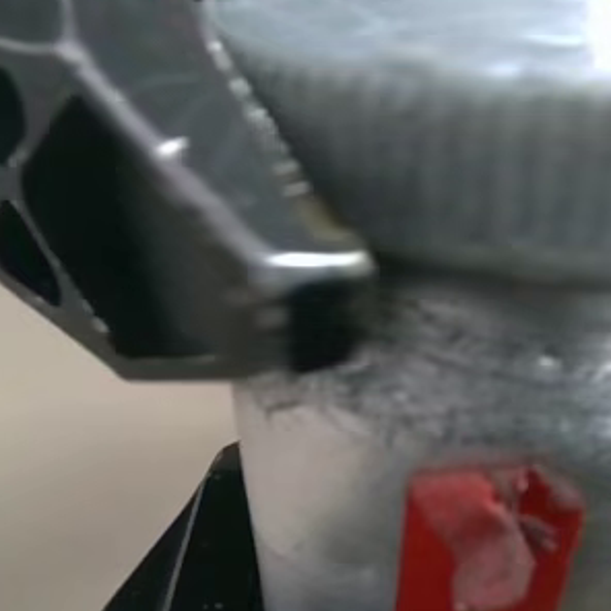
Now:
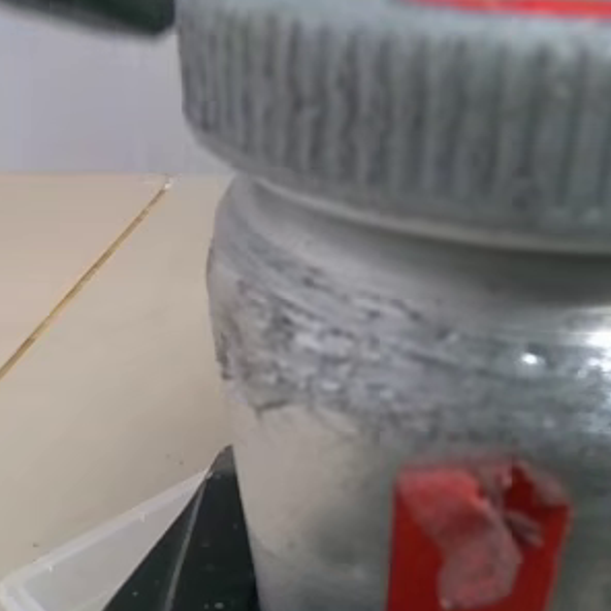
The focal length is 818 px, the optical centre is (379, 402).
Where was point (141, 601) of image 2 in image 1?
on the gripper
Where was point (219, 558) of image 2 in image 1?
on the gripper
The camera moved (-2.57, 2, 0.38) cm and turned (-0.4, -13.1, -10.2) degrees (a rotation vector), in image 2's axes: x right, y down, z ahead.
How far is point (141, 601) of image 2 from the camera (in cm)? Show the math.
Same point in image 1: it moves with the camera, so can't triangulate
Estimated depth ~ 6.5 cm
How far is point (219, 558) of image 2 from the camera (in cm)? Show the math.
Same point in image 1: it moves with the camera, so can't triangulate
Estimated depth ~ 6.7 cm
